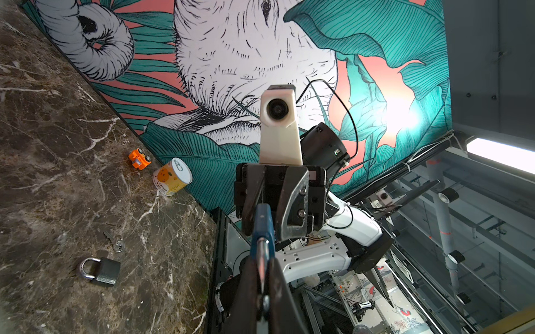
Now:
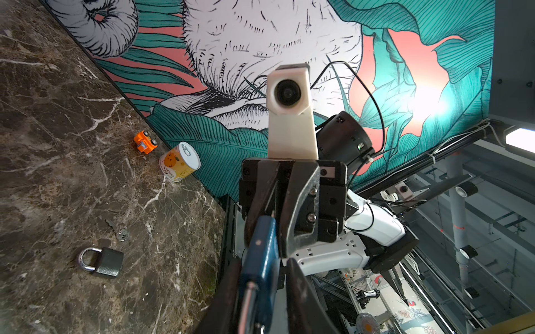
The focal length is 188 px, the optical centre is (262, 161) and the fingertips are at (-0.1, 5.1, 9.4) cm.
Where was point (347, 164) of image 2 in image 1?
[326, 169]
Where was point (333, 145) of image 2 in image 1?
[313, 152]
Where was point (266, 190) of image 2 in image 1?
[256, 188]
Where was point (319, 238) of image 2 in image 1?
[307, 232]
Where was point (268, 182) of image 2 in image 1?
[257, 182]
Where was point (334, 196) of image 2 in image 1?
[316, 195]
